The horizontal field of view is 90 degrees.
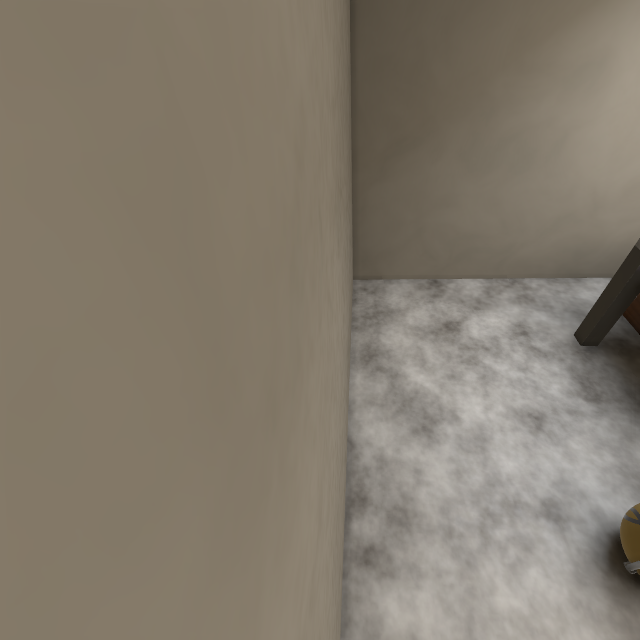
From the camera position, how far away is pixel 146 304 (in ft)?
0.307

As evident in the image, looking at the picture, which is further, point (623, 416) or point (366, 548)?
point (623, 416)

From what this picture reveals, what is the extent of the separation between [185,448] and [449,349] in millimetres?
2200

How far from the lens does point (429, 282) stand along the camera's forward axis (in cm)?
263.9

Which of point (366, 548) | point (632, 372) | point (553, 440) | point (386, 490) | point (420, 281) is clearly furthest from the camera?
point (420, 281)

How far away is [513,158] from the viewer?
1.982m

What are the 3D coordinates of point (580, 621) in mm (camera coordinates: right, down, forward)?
(952, 1102, 1154)

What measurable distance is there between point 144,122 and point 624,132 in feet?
8.931

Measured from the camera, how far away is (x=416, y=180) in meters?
2.129

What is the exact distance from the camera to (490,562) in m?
1.296

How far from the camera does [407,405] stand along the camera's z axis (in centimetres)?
183.9

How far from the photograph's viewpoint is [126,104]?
3.34 inches

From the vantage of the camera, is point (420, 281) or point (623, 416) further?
point (420, 281)

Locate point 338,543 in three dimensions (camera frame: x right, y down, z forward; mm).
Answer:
(60, 719, 1016)

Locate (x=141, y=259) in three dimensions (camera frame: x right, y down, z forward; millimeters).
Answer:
(-52, -17, 91)

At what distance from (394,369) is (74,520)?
204.9 cm

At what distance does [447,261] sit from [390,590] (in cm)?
213.9

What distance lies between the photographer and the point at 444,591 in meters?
1.244

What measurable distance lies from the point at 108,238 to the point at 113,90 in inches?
1.50

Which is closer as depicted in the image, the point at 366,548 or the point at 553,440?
the point at 366,548

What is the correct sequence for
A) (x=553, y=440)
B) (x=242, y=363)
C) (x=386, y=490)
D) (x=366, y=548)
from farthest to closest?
1. (x=553, y=440)
2. (x=386, y=490)
3. (x=366, y=548)
4. (x=242, y=363)

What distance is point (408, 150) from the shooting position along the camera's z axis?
2.008 m

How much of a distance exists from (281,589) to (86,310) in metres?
0.295
